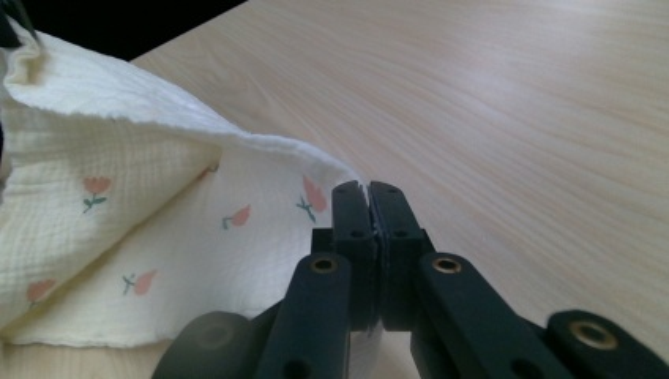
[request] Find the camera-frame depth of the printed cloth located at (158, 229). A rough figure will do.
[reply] 0.22 m
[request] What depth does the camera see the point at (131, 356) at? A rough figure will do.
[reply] 0.18 m
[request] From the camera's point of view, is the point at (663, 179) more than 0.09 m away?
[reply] Yes
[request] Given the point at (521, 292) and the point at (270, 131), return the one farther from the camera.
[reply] The point at (270, 131)
